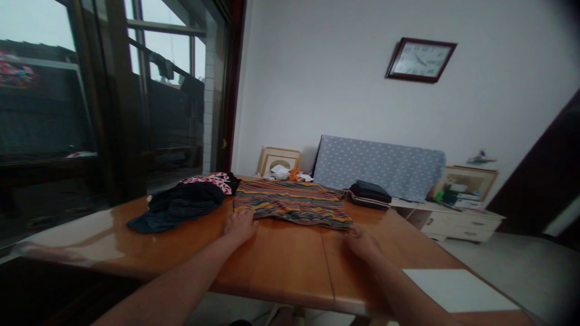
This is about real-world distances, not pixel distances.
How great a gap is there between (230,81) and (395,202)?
2.31 m

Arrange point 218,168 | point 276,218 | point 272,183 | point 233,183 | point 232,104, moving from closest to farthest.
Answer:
point 276,218 < point 233,183 < point 272,183 < point 232,104 < point 218,168

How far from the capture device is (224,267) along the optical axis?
0.35 metres

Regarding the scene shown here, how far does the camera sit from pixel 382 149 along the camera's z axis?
149.3cm

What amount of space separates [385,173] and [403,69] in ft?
4.34

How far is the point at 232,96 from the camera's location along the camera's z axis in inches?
53.85

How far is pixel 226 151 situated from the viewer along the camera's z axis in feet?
5.10

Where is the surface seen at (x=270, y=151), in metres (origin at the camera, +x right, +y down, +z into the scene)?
(-0.267, -0.268, 1.800)

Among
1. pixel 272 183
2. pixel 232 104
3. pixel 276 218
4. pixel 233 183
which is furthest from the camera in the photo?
pixel 232 104

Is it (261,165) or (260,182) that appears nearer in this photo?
(260,182)

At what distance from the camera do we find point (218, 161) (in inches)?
62.70

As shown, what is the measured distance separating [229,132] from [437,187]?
2629 millimetres

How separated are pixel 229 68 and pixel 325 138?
114.8 centimetres

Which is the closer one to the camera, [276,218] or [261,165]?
[276,218]

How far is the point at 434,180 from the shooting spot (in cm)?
162.1

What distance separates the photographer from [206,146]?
5.181 ft

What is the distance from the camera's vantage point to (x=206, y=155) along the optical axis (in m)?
1.63

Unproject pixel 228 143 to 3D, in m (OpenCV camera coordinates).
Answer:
(-0.673, -0.338, 1.553)

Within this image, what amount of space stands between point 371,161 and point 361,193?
94.1cm

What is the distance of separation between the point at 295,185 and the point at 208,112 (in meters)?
1.33

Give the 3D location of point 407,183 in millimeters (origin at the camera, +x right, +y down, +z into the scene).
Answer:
(1296, 244, 1609)

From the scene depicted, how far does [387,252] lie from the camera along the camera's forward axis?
1.569 feet
